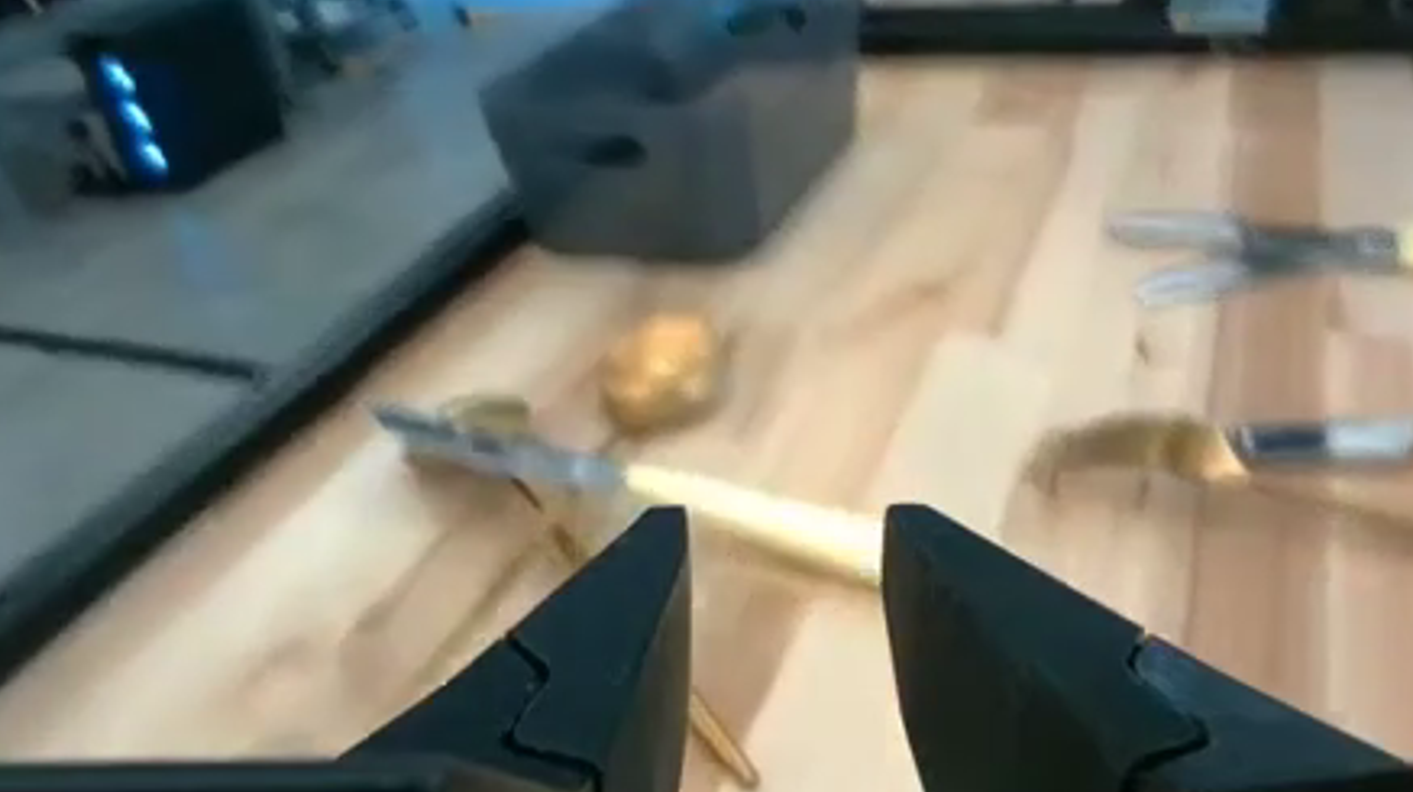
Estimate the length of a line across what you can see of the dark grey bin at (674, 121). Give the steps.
Actual size ≈ 19.6 cm
Opposite edges: (489, 124), (855, 124)
Apparent size = 855 - 489 = 366 px
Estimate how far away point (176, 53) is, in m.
3.022
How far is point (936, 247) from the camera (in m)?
0.473
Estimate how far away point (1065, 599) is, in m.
0.082
